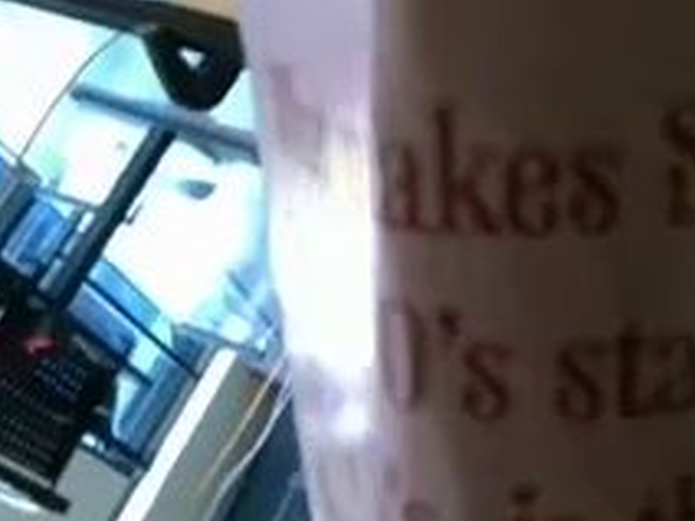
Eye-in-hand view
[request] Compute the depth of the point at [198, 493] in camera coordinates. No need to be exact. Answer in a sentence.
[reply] From where the picture was taken, the point at [198, 493] is about 512 centimetres away.
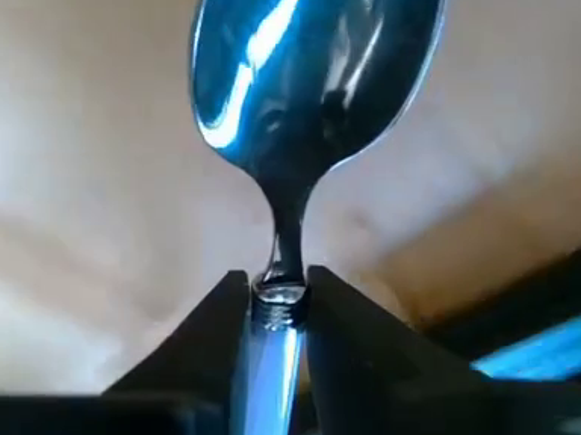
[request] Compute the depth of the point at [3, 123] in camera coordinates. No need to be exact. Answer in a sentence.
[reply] From where the picture was taken, the point at [3, 123] is about 10 centimetres away.
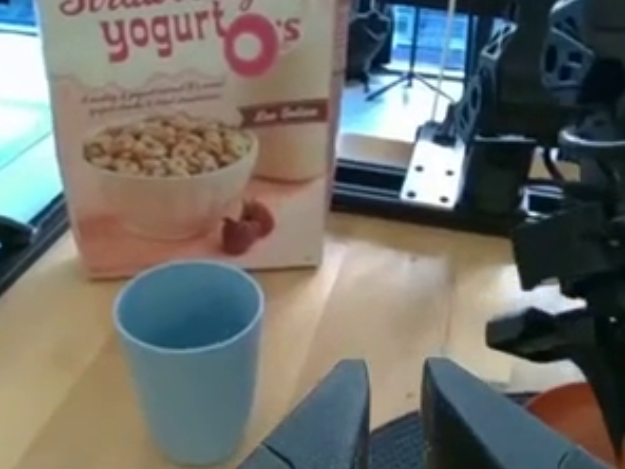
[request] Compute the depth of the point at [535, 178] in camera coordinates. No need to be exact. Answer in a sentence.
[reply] From where the picture was taken, the point at [535, 178] is about 64 centimetres away.
